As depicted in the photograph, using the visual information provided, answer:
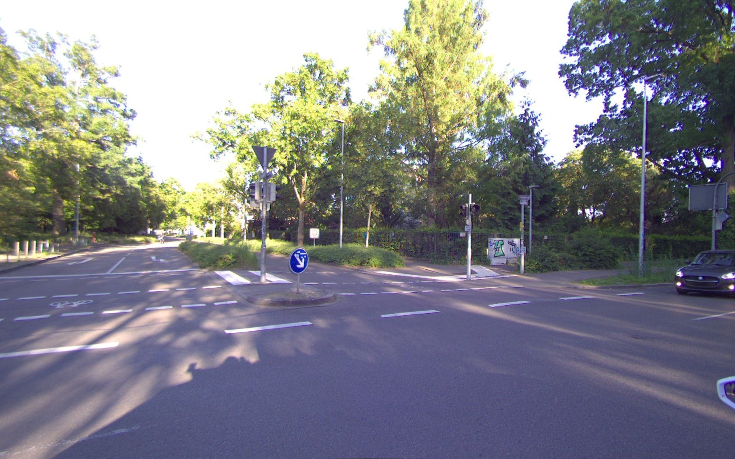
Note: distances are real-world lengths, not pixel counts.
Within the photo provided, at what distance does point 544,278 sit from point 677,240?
2732 centimetres

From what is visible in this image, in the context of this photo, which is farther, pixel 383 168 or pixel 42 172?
pixel 42 172

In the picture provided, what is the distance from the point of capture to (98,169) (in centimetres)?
4788

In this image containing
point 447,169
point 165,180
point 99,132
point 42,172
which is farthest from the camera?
point 165,180

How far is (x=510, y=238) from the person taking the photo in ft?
72.7

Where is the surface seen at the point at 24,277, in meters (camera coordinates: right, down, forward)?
(-11.56, 1.44, 12.61)

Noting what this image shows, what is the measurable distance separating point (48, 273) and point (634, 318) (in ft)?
59.2

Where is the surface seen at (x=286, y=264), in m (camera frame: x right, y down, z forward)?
(-2.01, 0.74, 9.07)

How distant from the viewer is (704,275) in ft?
40.0

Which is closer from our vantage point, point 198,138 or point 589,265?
point 589,265

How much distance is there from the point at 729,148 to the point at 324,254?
26.6 meters

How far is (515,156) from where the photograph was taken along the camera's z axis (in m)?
23.3

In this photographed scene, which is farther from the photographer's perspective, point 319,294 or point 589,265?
point 589,265

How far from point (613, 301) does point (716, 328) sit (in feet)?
10.4

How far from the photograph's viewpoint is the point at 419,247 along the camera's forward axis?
24.0 m

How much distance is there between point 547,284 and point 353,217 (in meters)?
23.8

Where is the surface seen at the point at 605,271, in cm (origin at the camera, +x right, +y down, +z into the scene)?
(1077, 174, 1724)

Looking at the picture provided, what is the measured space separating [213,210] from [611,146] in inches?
2430

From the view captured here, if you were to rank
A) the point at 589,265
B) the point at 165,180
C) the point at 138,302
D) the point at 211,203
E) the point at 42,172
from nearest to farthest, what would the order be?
the point at 138,302 → the point at 589,265 → the point at 42,172 → the point at 165,180 → the point at 211,203

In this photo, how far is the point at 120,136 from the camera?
41191mm

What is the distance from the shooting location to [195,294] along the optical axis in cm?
952

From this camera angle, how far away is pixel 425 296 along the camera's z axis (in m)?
9.98

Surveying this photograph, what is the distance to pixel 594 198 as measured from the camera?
4089 cm
